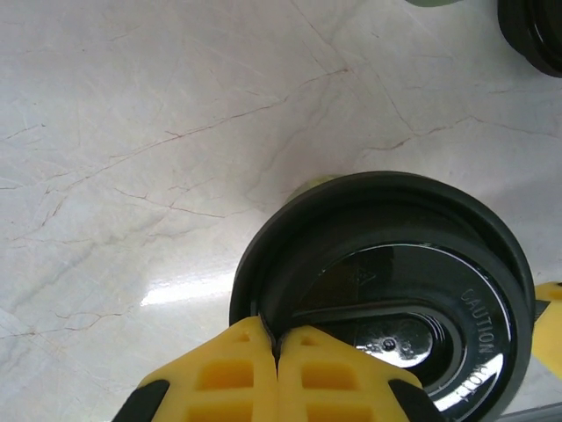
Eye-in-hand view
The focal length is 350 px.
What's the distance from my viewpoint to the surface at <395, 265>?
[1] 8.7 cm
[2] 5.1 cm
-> 1
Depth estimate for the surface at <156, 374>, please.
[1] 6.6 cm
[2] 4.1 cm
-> 1
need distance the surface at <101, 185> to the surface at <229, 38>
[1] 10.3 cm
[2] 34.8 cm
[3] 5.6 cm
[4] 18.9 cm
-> 1
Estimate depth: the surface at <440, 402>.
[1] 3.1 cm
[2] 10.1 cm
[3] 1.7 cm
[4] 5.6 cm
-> 2
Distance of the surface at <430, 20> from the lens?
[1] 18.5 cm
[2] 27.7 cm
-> 1
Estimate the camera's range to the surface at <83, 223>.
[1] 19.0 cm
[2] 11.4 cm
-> 1
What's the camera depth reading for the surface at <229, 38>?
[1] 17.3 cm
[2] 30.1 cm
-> 1
